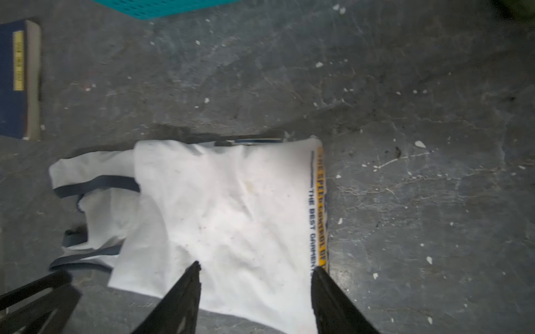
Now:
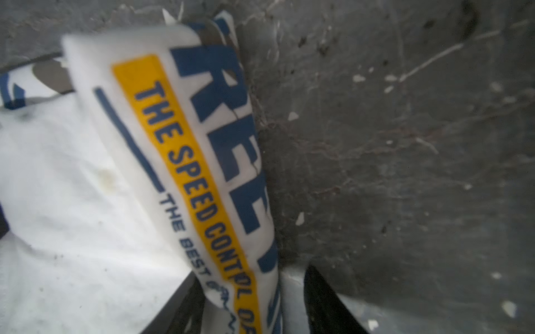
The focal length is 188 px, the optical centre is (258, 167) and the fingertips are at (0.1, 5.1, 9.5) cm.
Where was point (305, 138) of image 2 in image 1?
[343, 185]
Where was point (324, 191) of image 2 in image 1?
[351, 208]
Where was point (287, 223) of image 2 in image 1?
[334, 223]
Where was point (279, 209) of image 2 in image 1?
[330, 216]
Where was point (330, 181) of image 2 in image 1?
[354, 204]
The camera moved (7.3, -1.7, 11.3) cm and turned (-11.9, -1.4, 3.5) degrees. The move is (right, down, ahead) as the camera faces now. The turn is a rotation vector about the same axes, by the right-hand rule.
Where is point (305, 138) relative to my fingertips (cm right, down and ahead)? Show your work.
Match in image 1: (343, 185)
Lens distortion: small
Without the rotation = (343, 185) rotated by (11.9, 1.4, -3.5) degrees = (349, 140)
Disparity in x = 349 − 305 = 44 px
Pixels from centre = 349 − 258 = 91 px
Depth = (focal length × move right − pixels from centre × move ahead) ÷ disparity = (188 × 7.3 − 91 × 11.3) ÷ 44 = (1372.4 − 1028.3) ÷ 44 = 344.1 ÷ 44 = 7.8 cm
Right of the camera = (x − centre x) × depth ÷ focal length = (305 − 258) × 7.8 ÷ 188 = 1.9 cm
Down from the camera = (y − centre y) × depth ÷ focal length = (138 − 167) × 7.8 ÷ 188 = -1.2 cm
Offset = (right, down, depth) − fingertips = (1.9, -1.2, 7.8) − (0.1, 5.1, 9.5) = (1.8, -6.3, -1.7) cm
Is that point where the fingertips would close? no
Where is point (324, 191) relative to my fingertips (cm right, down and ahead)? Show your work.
Match in image 1: (351, 208)
Lens distortion: small
Without the rotation = (351, 208) rotated by (11.9, 1.4, -3.5) degrees = (356, 163)
Disparity in x = 356 − 324 = 32 px
Pixels from centre = 356 − 258 = 98 px
Depth = (focal length × move right − pixels from centre × move ahead) ÷ disparity = (188 × 7.3 − 98 × 11.3) ÷ 32 = (1372.4 − 1107.4) ÷ 32 = 265 ÷ 32 = 8.3 cm
Right of the camera = (x − centre x) × depth ÷ focal length = (324 − 258) × 8.3 ÷ 188 = 2.9 cm
Down from the camera = (y − centre y) × depth ÷ focal length = (191 − 167) × 8.3 ÷ 188 = 1.1 cm
Offset = (right, down, depth) − fingertips = (2.9, 1.1, 8.3) − (0.1, 5.1, 9.5) = (2.8, -4.0, -1.2) cm
Is that point where the fingertips would close? no
